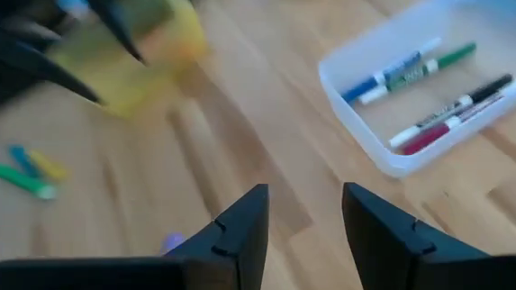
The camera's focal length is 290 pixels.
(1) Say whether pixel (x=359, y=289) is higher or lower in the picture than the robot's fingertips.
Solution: In the picture, pixel (x=359, y=289) appears lower than the robot's fingertips.
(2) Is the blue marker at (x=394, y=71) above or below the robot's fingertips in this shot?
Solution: In the shot, the blue marker at (x=394, y=71) is above the robot's fingertips.
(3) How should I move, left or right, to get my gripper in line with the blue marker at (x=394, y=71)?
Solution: The blue marker at (x=394, y=71)? right.
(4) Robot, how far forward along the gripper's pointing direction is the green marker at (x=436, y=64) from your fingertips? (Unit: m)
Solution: Estimated 0.222 m.
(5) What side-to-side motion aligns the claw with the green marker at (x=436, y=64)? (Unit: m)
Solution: Roughly 0.153 m right for the green marker at (x=436, y=64).
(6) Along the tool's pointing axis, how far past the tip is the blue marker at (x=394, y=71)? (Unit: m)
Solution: Approx. 0.230 m.
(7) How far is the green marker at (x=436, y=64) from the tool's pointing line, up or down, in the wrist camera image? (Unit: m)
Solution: 0.027 m up relative to the gripper axis.
